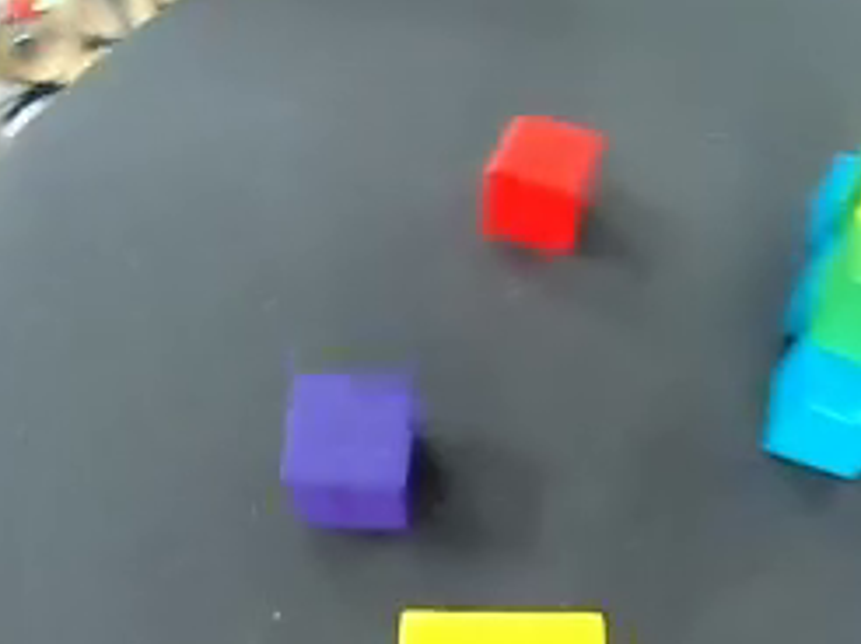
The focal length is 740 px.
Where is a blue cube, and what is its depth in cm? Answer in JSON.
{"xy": [834, 411], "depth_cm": 19.1}
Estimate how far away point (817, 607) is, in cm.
19.0
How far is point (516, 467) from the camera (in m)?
0.204
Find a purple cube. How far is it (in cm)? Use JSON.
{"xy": [351, 421], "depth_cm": 17.2}
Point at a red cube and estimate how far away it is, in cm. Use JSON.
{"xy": [540, 176], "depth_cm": 22.0}
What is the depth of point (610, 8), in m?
0.327
